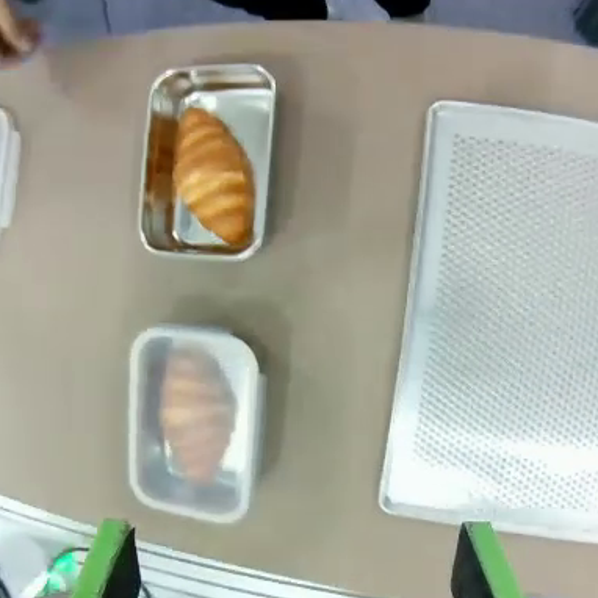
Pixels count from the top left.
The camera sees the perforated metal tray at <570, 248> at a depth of 48.0 cm.
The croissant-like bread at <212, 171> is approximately 7.4 cm in width.
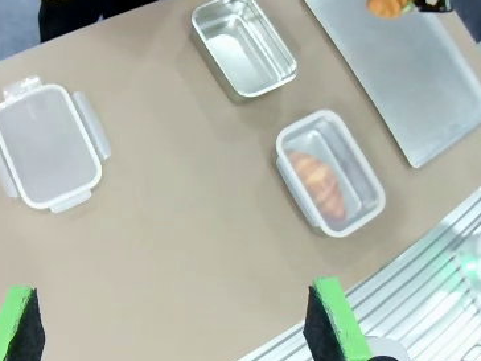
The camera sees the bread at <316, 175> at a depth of 73.6 cm.
